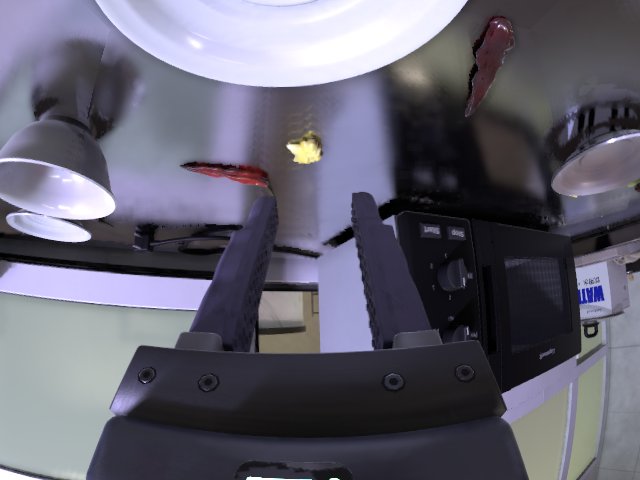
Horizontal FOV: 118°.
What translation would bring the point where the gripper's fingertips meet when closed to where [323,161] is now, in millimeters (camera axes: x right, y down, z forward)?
(6, -50, 92)

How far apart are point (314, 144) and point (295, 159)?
1.23 inches

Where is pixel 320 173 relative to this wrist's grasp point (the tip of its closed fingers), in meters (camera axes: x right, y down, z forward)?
(0.003, -0.044, 0.114)

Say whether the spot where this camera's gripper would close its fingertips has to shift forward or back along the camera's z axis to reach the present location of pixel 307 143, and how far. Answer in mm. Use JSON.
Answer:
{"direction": "forward", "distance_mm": 56}

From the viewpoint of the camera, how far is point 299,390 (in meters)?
0.055

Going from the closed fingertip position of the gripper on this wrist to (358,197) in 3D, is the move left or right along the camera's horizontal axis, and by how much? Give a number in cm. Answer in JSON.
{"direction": "right", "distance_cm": 2.2}

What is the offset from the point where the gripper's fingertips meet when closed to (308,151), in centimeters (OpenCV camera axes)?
(-0.6, -4.9, 5.8)

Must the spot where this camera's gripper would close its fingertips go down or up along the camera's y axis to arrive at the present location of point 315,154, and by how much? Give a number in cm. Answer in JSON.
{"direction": "up", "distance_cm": 4.7}

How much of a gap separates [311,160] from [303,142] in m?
0.020

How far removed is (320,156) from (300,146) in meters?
0.018

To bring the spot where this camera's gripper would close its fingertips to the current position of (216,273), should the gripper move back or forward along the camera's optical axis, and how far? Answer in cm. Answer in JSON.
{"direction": "back", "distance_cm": 6.2}

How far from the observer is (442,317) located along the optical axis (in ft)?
1.081

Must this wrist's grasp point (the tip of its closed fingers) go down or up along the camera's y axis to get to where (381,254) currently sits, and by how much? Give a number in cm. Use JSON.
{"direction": "down", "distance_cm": 2.3}

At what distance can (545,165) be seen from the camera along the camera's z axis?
0.252 meters

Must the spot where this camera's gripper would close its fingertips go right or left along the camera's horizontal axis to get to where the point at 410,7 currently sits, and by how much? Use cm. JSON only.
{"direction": "right", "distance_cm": 4.0}

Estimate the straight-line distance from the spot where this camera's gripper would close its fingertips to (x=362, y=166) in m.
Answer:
0.120

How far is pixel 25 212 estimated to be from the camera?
0.262m

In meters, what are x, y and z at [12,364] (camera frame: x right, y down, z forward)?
(-0.516, 0.209, 0.306)

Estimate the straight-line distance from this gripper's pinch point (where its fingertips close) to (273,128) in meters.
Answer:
0.080

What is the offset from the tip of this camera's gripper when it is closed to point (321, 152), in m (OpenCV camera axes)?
(0.004, -0.051, 0.068)
